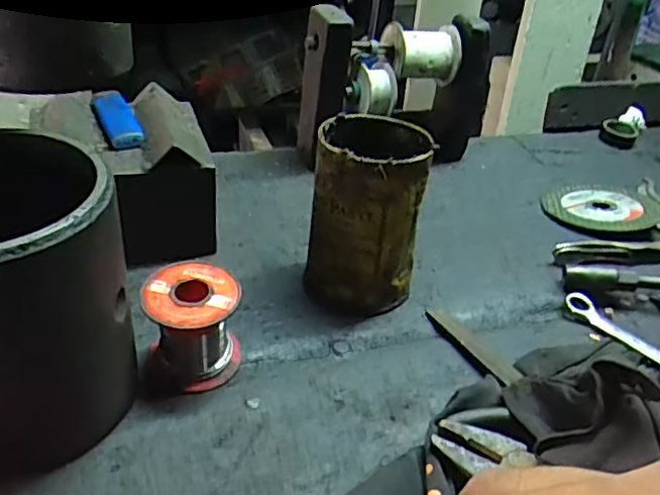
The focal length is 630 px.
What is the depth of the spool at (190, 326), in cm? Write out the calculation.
Endpoints: (190, 261), (190, 393)
True size ≈ 7.6 cm
Size in the image = 393 - 261 = 132 px
Distance = focal length * true size / size in the image = 630 * 7.6 / 132 = 36.3 cm
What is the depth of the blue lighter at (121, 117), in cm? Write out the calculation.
Endpoints: (103, 92), (131, 148)
True size ≈ 4.5 cm
Size in the image = sqrt((131 - 103)^2 + (148 - 92)^2) = 63 px
Distance = focal length * true size / size in the image = 630 * 4.5 / 63 = 45.0 cm
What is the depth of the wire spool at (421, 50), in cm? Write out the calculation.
Endpoints: (380, 43), (461, 43)
True size ≈ 7.3 cm
Size in the image = 461 - 380 = 81 px
Distance = focal length * true size / size in the image = 630 * 7.3 / 81 = 56.8 cm
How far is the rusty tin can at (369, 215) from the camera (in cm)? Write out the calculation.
Endpoints: (381, 115), (347, 314)
True size ≈ 13.5 cm
Size in the image = sqrt((381 - 347)^2 + (314 - 115)^2) = 202 px
Distance = focal length * true size / size in the image = 630 * 13.5 / 202 = 42.1 cm
